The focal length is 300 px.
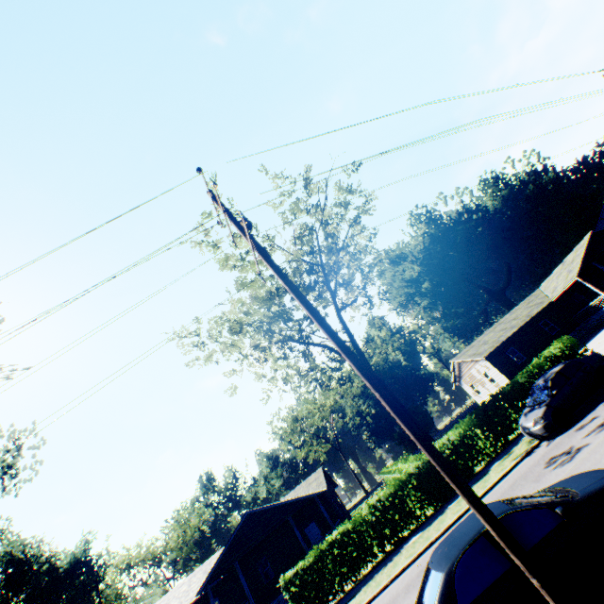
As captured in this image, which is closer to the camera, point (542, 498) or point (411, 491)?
point (542, 498)

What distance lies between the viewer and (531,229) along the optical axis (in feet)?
188

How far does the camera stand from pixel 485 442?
16.4 m

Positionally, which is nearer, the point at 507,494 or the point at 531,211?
the point at 507,494

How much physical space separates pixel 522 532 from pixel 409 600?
23.0 ft

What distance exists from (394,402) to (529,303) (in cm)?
3929

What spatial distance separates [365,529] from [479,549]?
13.4 metres

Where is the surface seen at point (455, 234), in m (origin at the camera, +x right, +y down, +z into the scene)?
(29.28, -12.88, 57.66)

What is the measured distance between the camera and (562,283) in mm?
30859

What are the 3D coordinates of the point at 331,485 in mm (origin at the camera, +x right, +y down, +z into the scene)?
(3593, 22185, 36500)

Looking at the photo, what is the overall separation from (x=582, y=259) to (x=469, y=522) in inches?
1348

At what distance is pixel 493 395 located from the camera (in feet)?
57.9

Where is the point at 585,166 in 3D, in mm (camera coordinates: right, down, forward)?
(63504, -30326, 67625)

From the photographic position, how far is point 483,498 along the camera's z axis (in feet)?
39.9

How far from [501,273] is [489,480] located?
207 ft

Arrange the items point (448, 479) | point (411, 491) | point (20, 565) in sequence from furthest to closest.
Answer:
point (20, 565)
point (411, 491)
point (448, 479)

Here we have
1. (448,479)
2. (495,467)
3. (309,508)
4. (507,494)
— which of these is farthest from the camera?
(309,508)

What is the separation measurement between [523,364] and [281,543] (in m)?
28.6

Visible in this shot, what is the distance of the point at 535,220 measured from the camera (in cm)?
5775

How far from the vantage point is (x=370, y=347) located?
5588 centimetres

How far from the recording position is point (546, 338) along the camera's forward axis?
31.1 metres

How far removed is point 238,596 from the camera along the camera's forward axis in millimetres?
25625

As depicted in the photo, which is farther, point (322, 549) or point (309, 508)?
point (309, 508)
